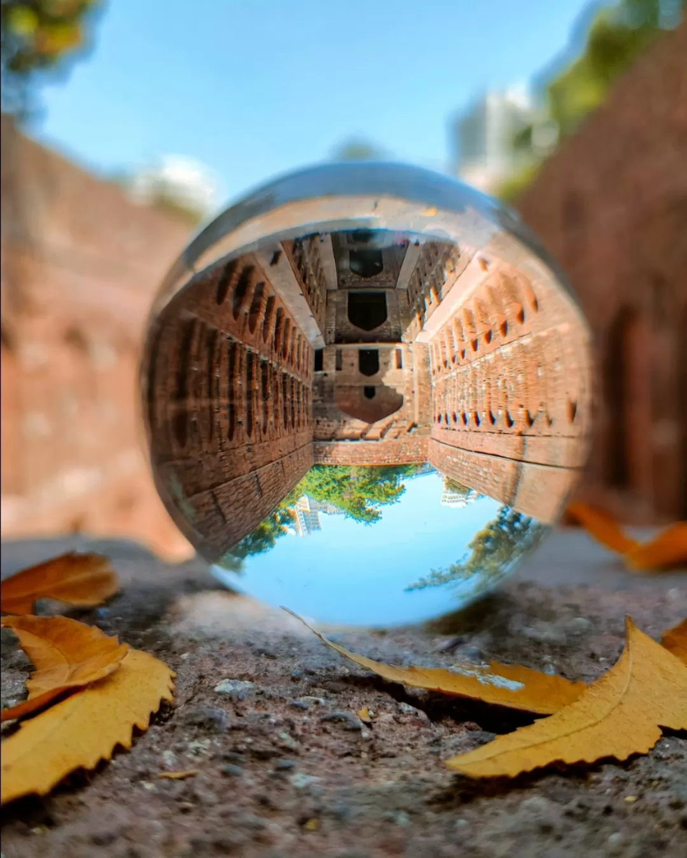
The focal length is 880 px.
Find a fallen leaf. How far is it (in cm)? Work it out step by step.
Position in the image: (478, 682)
Endpoints: (287, 610), (575, 698)
Size in the image = √((575 − 287)² + (698 − 610)²) = 301 px
Real size ≈ 4.8 cm
Distance from the camera = focal length × real size ÷ size in the image = 880 × 4.8 ÷ 301 = 14.0 cm
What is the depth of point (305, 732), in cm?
13.6
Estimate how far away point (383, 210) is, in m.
0.155
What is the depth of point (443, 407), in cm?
15.1
